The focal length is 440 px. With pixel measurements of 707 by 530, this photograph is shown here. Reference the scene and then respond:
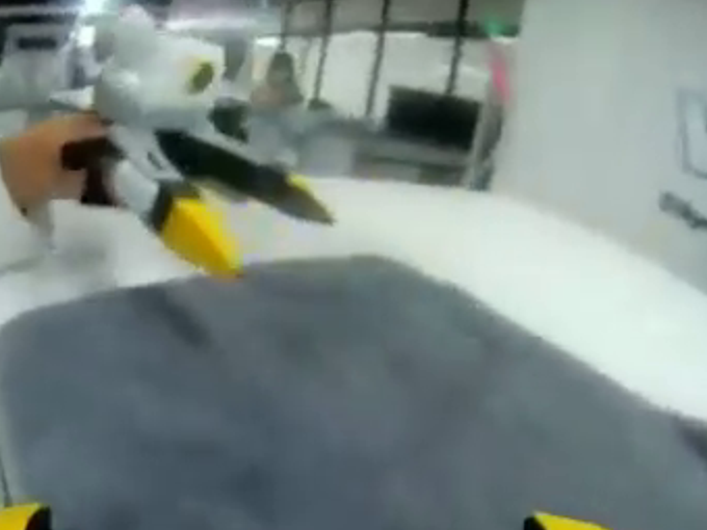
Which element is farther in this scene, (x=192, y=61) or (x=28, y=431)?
(x=192, y=61)

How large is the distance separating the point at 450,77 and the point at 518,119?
1.428 meters

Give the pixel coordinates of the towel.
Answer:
[375, 466]

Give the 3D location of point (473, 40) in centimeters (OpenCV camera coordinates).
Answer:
(116.5, -207.1, 360.0)

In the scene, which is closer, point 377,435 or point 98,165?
point 377,435

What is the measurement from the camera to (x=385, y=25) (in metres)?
4.215

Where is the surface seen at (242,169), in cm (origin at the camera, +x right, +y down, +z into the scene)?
(-7.4, -6.7, 29.0)

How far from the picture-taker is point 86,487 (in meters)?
0.103

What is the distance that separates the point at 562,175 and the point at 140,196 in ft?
9.358

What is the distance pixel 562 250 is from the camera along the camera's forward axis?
710mm

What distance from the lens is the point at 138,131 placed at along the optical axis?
0.252 meters

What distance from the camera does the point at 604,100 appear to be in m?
2.307

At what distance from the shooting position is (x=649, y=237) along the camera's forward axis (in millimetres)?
2241

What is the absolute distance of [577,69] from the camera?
2366mm

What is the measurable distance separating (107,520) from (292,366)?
0.106 metres

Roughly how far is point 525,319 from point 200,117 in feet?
1.037

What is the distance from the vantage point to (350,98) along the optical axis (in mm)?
4702

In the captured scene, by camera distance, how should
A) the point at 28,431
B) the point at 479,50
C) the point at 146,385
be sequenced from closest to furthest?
the point at 28,431
the point at 146,385
the point at 479,50
